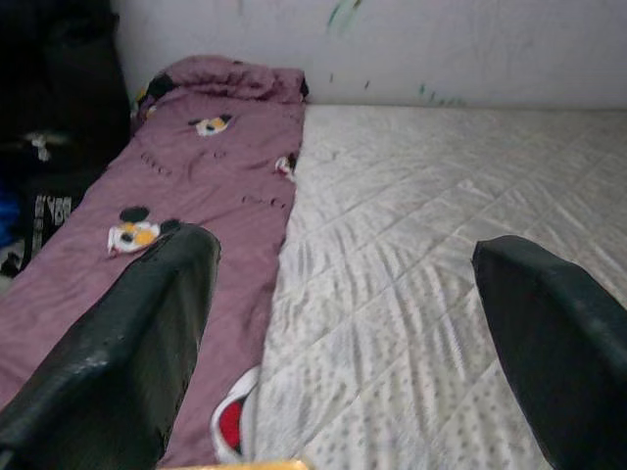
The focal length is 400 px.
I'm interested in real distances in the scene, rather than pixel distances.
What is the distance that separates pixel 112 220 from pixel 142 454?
2.559 ft

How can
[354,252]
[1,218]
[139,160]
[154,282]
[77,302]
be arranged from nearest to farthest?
[154,282], [77,302], [354,252], [139,160], [1,218]

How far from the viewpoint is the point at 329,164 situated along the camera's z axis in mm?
989

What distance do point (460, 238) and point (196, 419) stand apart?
555 millimetres

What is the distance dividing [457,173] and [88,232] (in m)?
0.812

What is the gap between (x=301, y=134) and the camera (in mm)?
1093

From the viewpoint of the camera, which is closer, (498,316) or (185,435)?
(498,316)

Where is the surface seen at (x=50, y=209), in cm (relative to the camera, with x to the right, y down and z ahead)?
(-70.2, -5.4, 105.4)

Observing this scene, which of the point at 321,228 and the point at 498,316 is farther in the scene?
the point at 321,228

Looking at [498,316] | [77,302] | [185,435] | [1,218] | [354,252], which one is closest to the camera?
[498,316]

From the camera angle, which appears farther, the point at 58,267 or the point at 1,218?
the point at 1,218

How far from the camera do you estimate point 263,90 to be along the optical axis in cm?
122.2

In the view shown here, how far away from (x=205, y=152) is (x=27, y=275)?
1.530ft

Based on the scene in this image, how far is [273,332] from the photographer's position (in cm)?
56.9

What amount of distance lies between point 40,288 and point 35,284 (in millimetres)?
16

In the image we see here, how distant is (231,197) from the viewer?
818 millimetres

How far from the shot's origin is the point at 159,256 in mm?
76

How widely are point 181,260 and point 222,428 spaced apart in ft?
1.394

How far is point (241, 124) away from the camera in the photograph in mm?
1097

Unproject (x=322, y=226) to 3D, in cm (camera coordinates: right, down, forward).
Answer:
(1.7, -0.6, 77.8)

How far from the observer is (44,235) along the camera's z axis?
3.539 feet

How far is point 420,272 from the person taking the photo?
2.218ft

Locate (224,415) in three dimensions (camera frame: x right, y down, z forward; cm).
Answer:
(-10.0, 20.9, 44.4)
